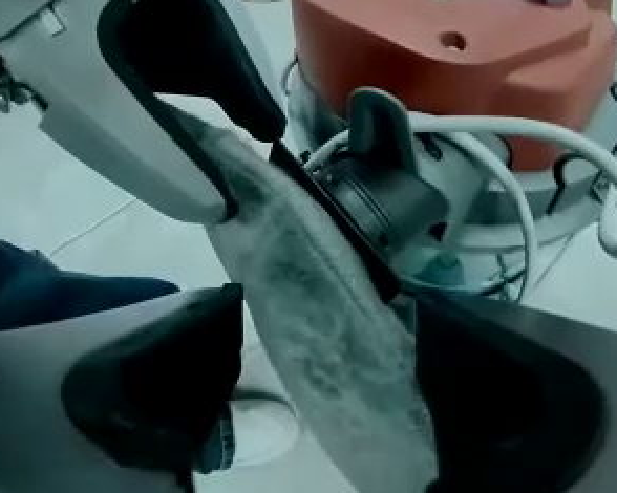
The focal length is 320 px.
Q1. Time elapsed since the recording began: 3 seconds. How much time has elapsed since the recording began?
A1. 3 seconds

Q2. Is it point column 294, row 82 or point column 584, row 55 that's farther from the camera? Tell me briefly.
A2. Point column 294, row 82, by depth.

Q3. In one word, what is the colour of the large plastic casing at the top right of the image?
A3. Orange

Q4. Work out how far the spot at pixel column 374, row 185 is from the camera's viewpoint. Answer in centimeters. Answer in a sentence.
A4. The depth is 13.8 centimetres.

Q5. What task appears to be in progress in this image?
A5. Handling a translucent bag or sheet

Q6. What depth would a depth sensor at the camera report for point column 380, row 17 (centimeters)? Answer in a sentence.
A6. Point column 380, row 17 sits about 11.8 centimetres away.

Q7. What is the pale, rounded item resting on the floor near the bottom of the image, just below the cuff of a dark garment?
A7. A shoe

